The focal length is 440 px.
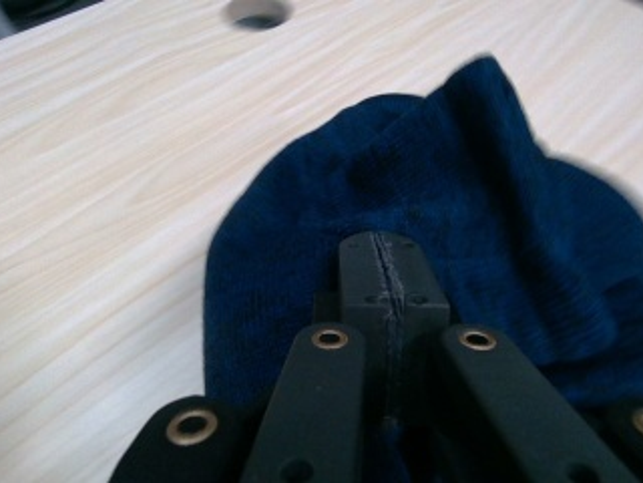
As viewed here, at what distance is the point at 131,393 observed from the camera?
182 millimetres

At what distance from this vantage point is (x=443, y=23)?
1.070 ft

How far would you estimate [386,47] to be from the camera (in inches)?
12.16

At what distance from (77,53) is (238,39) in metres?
0.108

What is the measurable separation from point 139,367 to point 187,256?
0.056 metres

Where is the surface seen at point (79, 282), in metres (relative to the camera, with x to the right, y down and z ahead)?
(-0.114, 0.019, 0.209)

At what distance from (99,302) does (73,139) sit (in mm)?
110

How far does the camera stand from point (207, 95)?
0.913 feet

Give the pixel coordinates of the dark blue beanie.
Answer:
[475, 232]

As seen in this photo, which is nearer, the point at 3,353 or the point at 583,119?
the point at 3,353

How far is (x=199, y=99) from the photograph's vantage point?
0.277 meters

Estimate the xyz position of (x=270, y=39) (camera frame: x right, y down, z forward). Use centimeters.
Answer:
(-3.6, -14.4, 31.1)

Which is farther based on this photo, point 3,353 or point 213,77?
point 213,77

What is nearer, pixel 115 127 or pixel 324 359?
pixel 324 359

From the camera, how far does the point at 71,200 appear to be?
0.767 ft

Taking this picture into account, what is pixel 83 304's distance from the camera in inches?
7.98

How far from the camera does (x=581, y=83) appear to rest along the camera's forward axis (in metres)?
0.293

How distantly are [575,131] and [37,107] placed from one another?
1.094 feet
